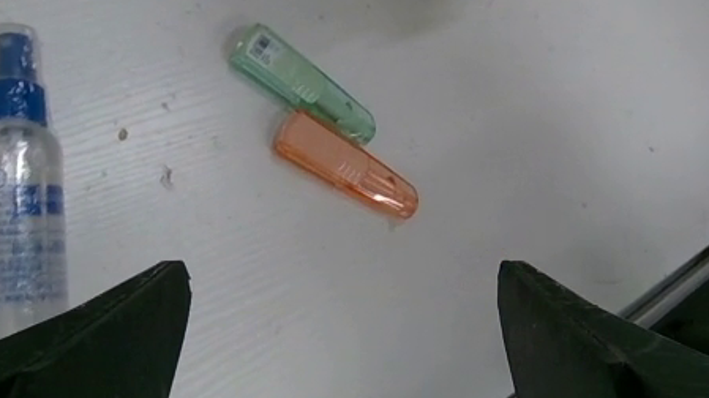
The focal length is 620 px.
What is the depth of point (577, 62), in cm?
43.7
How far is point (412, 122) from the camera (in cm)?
36.0
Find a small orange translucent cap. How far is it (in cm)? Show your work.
Position in the image: (303, 141)
Edges: (281, 127), (416, 209)
Apparent size = √((416 − 281)² + (209 − 127)²) = 158 px
True size ≈ 8.5 cm
Depth = focal length × true size ÷ apparent size = 620 × 8.5 ÷ 158 = 33.4 cm
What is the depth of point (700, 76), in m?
0.503
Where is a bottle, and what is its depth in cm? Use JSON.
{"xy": [19, 161], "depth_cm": 23.7}
